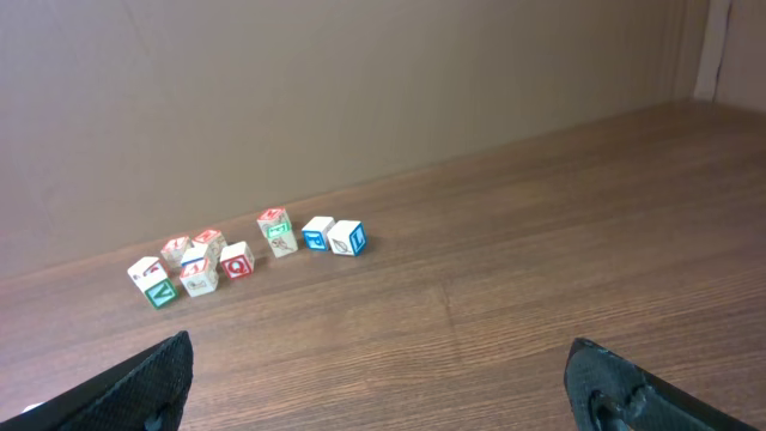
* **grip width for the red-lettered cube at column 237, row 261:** 3.7 centimetres
